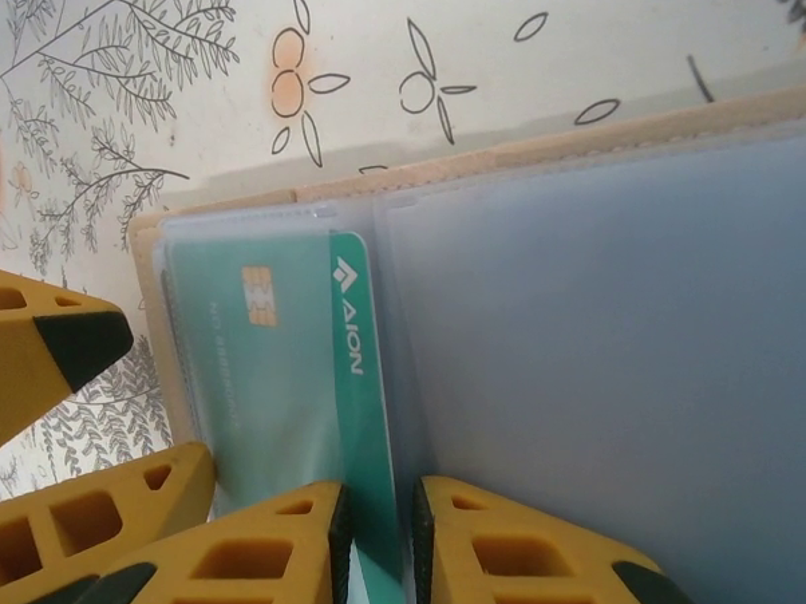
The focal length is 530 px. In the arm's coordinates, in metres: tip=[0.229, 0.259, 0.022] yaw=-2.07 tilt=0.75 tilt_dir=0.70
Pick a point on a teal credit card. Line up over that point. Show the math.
Teal credit card: pixel (285, 395)
Where the gripper would land: (382, 504)
Offset right in the image ≈ -0.023 m
Offset up in the image ≈ 0.015 m
Image right, in the arm's axes = (cos(yaw), sin(yaw)) = (cos(-2.07), sin(-2.07)) = (-0.479, -0.878)
Image up, in the arm's axes = (-sin(yaw), cos(yaw)) = (0.878, -0.479)
Move = offset right × image right + offset up × image up = -0.023 × (-0.479, -0.878) + 0.015 × (0.878, -0.479) = (0.024, 0.013) m
New position = tip + move = (0.229, 0.259) + (0.024, 0.013) = (0.253, 0.272) m
Distance to move = √(0.024² + 0.013²) = 0.027 m
Lined up before the move (within 0.02 m)? 0.027 ≥ 0.02, so no
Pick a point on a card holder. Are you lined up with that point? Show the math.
Card holder: pixel (560, 240)
Where the gripper would land: (382, 504)
Offset right in the image ≈ 0.027 m
Offset up in the image ≈ 0.047 m
Image right, in the arm's axes = (cos(yaw), sin(yaw)) = (cos(-2.07), sin(-2.07)) = (-0.479, -0.878)
Image up, in the arm's axes = (-sin(yaw), cos(yaw)) = (0.878, -0.479)
Move = offset right × image right + offset up × image up = 0.027 × (-0.479, -0.878) + 0.047 × (0.878, -0.479) = (0.028, -0.046) m
New position = tip + move = (0.229, 0.259) + (0.028, -0.046) = (0.257, 0.213) m
Distance to move = √(0.028² + (-0.046)²) = 0.054 m
Lined up (within 0.02 m)? 0.054 ≥ 0.02, so no
